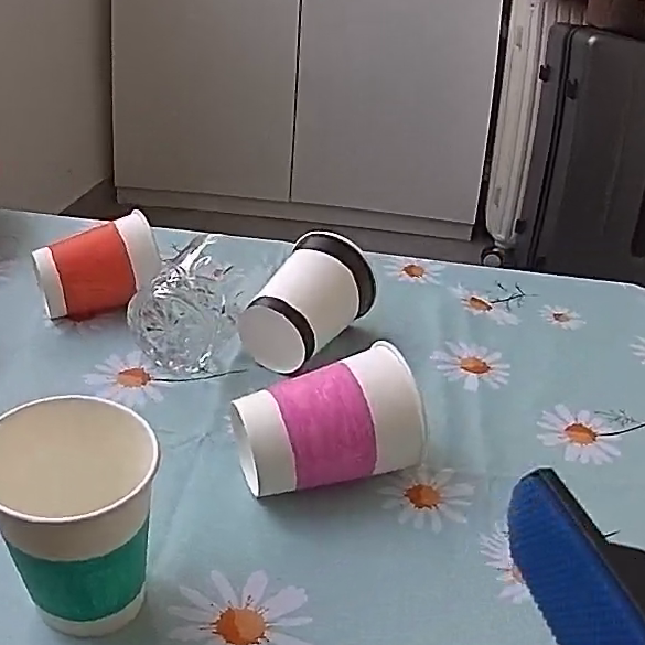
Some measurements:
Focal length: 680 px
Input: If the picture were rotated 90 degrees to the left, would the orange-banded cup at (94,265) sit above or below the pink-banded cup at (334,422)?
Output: below
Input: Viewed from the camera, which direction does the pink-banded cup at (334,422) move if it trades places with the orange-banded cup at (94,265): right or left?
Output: left
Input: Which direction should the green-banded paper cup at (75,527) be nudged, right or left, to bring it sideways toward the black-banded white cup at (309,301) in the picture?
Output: right
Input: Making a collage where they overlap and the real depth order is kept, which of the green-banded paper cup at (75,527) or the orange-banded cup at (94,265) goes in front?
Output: the green-banded paper cup
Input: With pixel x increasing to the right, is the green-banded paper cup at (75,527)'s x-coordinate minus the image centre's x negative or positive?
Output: negative
